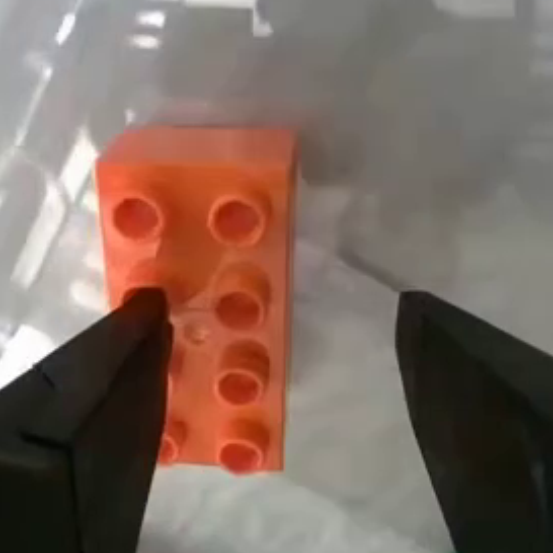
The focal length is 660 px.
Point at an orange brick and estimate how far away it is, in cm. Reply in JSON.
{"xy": [193, 181], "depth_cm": 10.2}
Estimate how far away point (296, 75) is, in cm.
12.2
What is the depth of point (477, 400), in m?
0.078
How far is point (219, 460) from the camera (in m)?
0.116
